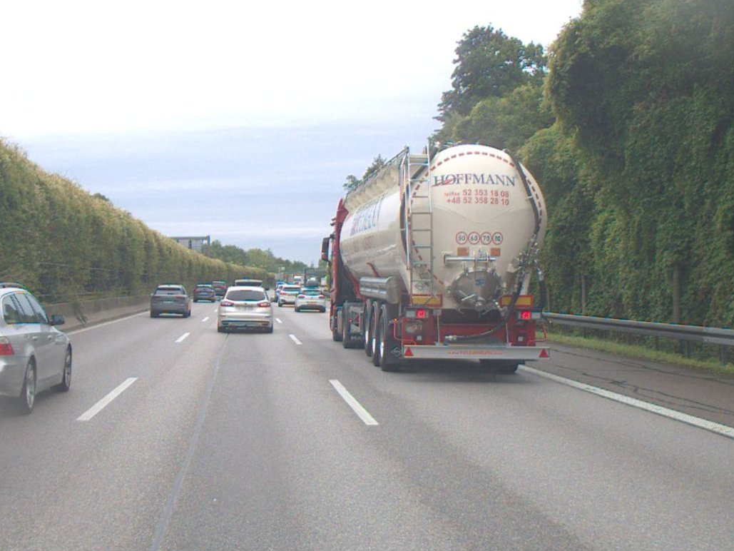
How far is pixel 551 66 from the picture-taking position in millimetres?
31518

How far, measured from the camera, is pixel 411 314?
19.7m

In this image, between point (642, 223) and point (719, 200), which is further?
point (642, 223)

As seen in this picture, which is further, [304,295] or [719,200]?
[304,295]

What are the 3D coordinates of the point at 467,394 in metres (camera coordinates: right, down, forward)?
(1.45, 1.65, 16.91)

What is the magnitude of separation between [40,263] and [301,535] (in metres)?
28.5

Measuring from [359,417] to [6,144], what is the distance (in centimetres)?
1968

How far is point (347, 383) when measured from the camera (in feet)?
60.3

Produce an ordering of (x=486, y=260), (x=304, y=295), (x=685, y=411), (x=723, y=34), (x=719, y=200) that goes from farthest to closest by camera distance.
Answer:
(x=304, y=295) > (x=719, y=200) > (x=723, y=34) > (x=486, y=260) > (x=685, y=411)

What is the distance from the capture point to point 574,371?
70.8 ft

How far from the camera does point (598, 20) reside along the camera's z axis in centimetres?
2959

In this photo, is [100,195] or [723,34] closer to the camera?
[723,34]

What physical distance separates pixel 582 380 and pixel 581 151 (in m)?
14.7

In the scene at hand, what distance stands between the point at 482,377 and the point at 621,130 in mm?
14760

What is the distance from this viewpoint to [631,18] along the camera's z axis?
95.5ft

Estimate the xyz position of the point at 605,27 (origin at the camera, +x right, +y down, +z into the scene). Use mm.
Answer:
(6047, -5998, 29904)

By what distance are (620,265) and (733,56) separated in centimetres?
1238

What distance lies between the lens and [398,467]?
997 cm

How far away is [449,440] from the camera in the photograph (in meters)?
11.7

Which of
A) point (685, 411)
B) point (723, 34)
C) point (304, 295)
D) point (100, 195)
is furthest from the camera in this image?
point (304, 295)

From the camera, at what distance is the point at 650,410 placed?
15147mm

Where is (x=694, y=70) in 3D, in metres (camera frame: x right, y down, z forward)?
(7.30, -4.37, 26.51)

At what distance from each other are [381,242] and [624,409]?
26.0ft
